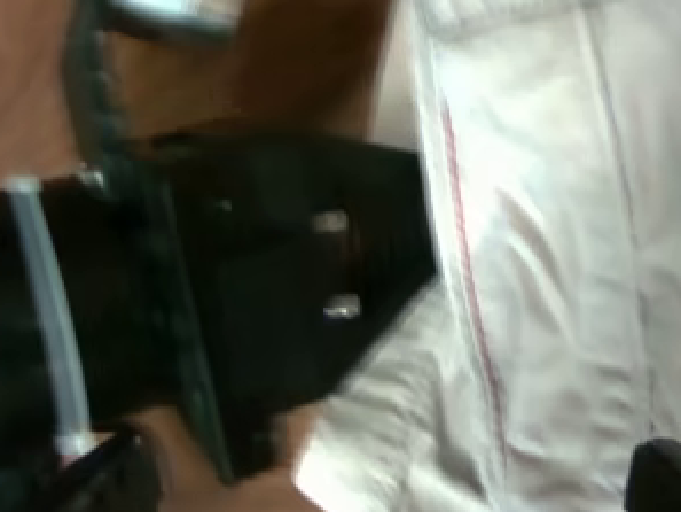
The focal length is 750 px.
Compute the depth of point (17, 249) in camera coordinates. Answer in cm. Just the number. 15.2
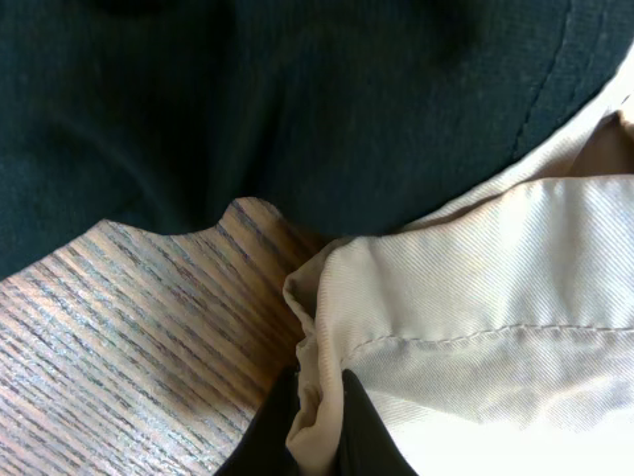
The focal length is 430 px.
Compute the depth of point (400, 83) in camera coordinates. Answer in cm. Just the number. 7.6
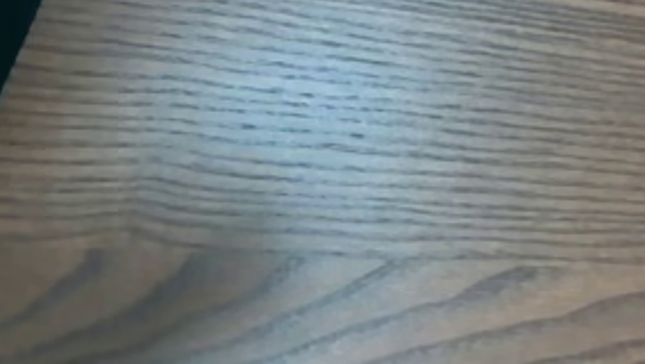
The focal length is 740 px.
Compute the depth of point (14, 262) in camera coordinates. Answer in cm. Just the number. 21.9
